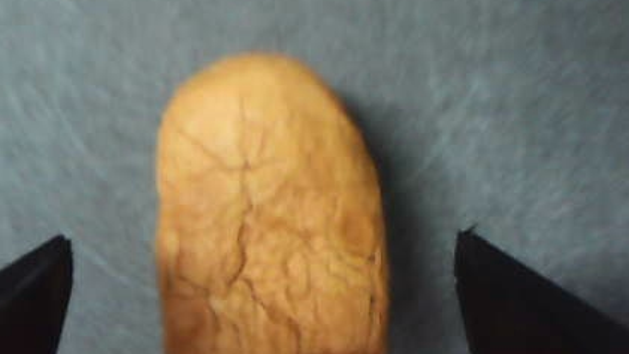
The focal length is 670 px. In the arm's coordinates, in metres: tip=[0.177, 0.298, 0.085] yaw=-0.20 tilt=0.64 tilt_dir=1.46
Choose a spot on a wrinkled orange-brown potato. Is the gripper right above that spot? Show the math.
Wrinkled orange-brown potato: at (269, 242)
Spot straight below the gripper: (271, 258)
Offset right in the image ≈ -0.001 m
Offset up in the image ≈ 0.004 m
Image right, in the arm's axes = (cos(yaw), sin(yaw)) = (cos(-0.20), sin(-0.20)) = (0.980, -0.199)
Image up, in the arm's axes = (-sin(yaw), cos(yaw)) = (0.199, 0.980)
Move = offset right * image right + offset up * image up = -0.001 * (0.980, -0.199) + 0.004 * (0.199, 0.980) = (0.000, 0.004) m
New position = tip + move = (0.177, 0.298) + (0.000, 0.004) = (0.177, 0.302) m
Length of the move = sqrt(0.000^2 + 0.004^2) = 0.004 m
Lined up (within 0.02 m)? 0.004 < 0.02, so yes
